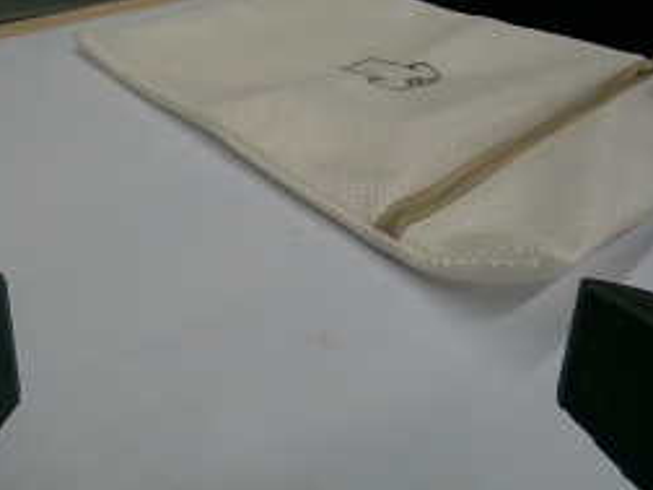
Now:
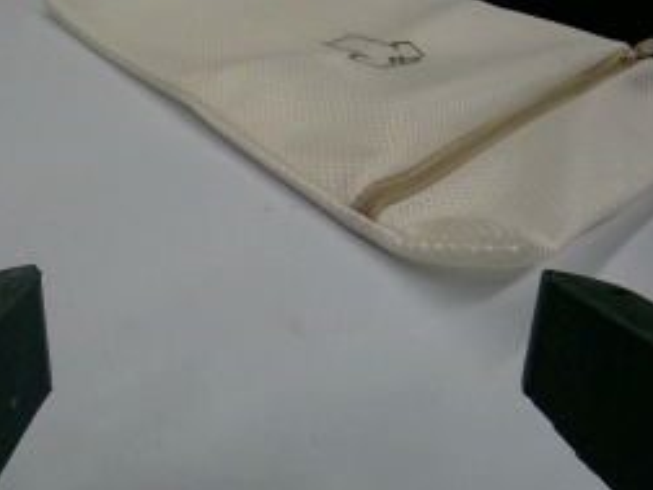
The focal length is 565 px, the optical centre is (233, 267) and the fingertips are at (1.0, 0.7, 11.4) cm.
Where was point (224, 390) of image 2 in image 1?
[254, 405]
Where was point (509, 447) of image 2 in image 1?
[538, 455]
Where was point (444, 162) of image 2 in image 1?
[463, 180]
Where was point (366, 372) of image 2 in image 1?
[394, 385]
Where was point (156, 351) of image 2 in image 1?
[185, 369]
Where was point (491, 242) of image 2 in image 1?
[511, 257]
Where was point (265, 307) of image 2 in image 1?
[293, 324]
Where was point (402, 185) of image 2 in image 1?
[424, 203]
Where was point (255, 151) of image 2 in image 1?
[280, 176]
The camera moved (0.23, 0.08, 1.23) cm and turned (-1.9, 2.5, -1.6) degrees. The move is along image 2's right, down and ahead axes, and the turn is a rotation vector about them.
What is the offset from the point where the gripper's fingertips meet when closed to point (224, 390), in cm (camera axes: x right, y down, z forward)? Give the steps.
Same point in image 1: (254, 405)
Lens distortion: small
Without the rotation = (254, 405) rotated by (1.9, -2.5, 1.6) degrees = (226, 385)
Shift in y = 385 − 390 = -5 px, too small to triangulate
Depth ≈ 19.4 cm
Right of the camera = (x − centre x) × depth ÷ focal length = (224 − 233) × 19.4 ÷ 565 = -0.3 cm
Down from the camera = (y − centre y) × depth ÷ focal length = (390 − 267) × 19.4 ÷ 565 = 4.2 cm
From the fingertips = (right, down, depth) − fingertips = (-0.3, 4.2, 19.4) − (1.0, 0.7, 11.4) = (-1.3, 3.5, 8.0) cm
Between the fingers? no
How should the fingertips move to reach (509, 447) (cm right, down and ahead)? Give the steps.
Same point in image 1: (538, 455)
Lens distortion: small, but there's too little parallax to triangulate reliably
Depth ≈ 18.7 cm
Right of the camera = (x − centre x) × depth ÷ focal length = (509 − 233) × 18.7 ÷ 565 = 9.1 cm
Down from the camera = (y − centre y) × depth ÷ focal length = (447 − 267) × 18.7 ÷ 565 = 6.0 cm
From the fingertips = (right, down, depth) − fingertips = (9.1, 6.0, 18.7) − (1.0, 0.7, 11.4) = (8.1, 5.3, 7.3) cm
Between the fingers? no
